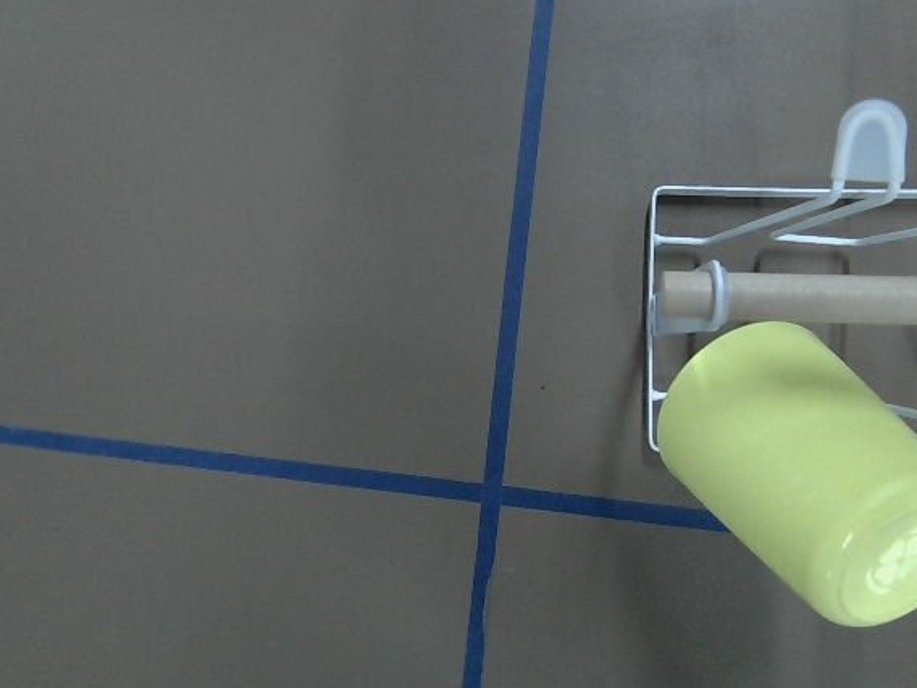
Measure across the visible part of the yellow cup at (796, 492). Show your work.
Real size ~ 6.3 cm
Edges: (746, 543), (884, 405)
Size in pixels = sqrt((884 - 746)**2 + (543 - 405)**2) = 195 px
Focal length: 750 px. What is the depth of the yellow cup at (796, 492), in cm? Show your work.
Distance = focal length * real size / size in pixels = 750 * 6.3 / 195 = 24.2 cm
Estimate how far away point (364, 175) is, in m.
0.403
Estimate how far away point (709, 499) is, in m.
0.250
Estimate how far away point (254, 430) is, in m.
0.398
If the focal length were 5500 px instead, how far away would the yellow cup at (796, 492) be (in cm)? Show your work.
Distance = focal length * real size / size in pixels = 5500 * 6.3 / 195 = 177.7 cm
